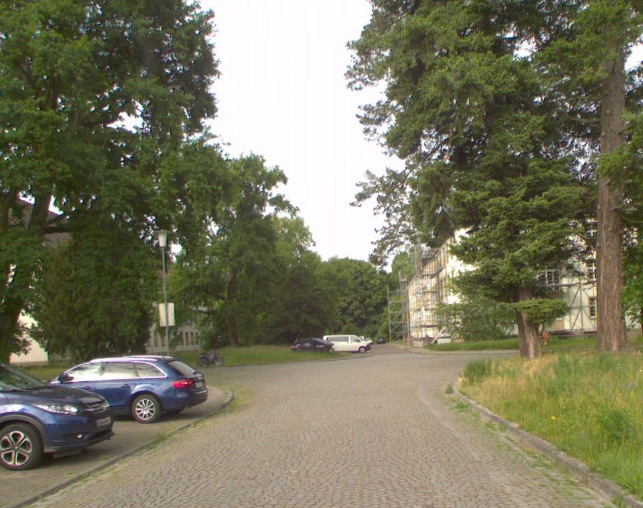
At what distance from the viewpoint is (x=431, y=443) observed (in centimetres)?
804

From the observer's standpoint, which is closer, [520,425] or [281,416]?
[520,425]

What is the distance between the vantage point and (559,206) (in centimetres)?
1926

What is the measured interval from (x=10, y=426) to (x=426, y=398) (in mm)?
9180

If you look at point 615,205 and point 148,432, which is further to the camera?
point 615,205

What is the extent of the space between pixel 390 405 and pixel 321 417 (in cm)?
210

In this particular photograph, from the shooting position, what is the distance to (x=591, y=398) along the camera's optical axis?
890 cm

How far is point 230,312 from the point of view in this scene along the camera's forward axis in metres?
61.6

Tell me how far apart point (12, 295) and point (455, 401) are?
21264 mm

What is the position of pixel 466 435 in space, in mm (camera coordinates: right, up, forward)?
(2240, -2753, 8530)

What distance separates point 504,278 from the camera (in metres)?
19.3

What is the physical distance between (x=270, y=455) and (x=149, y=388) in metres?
5.86

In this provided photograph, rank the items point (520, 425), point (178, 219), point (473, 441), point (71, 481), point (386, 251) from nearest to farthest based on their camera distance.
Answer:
point (71, 481) → point (473, 441) → point (520, 425) → point (386, 251) → point (178, 219)

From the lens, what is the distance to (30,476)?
7.64 metres

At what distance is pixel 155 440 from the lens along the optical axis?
10.1 m

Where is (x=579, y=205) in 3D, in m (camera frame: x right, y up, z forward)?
(9.02, 1.62, 20.13)

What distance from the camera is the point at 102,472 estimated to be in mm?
7761

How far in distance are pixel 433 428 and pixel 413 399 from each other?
487 centimetres

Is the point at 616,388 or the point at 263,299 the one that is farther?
the point at 263,299

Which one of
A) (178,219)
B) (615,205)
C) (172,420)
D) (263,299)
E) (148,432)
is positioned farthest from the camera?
(263,299)

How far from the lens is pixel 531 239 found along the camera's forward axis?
1902 centimetres

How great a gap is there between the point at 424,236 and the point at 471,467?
50.1ft

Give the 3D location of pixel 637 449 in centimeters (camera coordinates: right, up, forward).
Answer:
(330, -200, 564)
